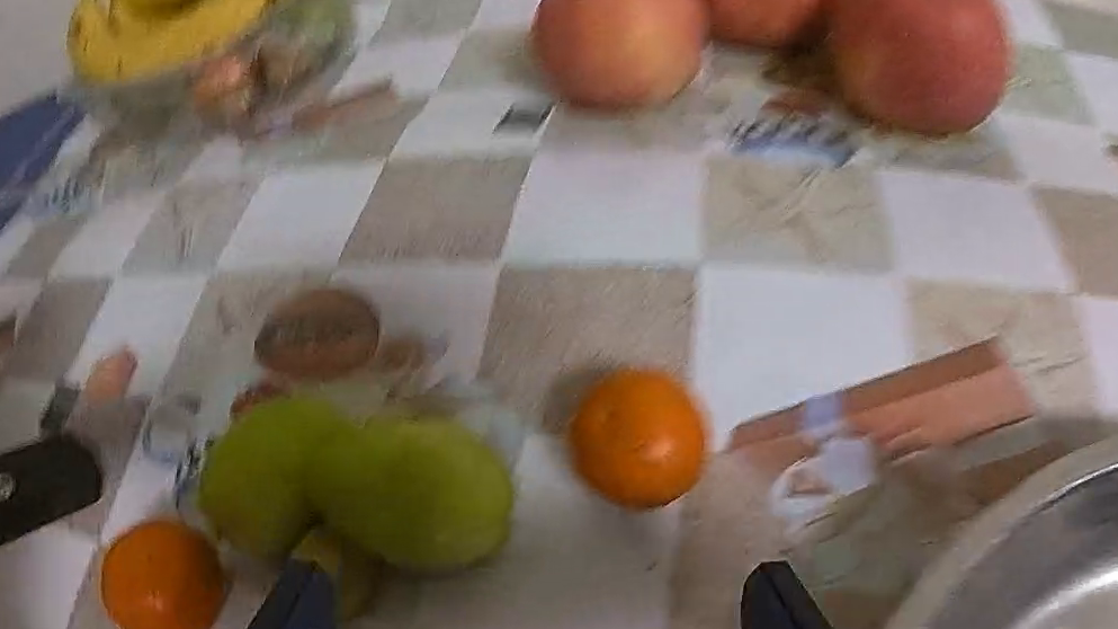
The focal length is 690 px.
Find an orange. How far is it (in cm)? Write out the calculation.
Position in the image: (638, 427)
Edge pixels: (637, 369), (637, 507)
Size in pixels = 507 - 369 = 138 px
Real size ≈ 3.4 cm
Depth = focal length × real size / size in pixels = 690 × 3.4 / 138 = 17.0 cm
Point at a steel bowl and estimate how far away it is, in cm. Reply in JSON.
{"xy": [1032, 575], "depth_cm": 13.5}
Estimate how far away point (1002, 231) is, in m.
0.199
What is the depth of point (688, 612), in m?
0.167
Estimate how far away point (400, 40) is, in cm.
36.3
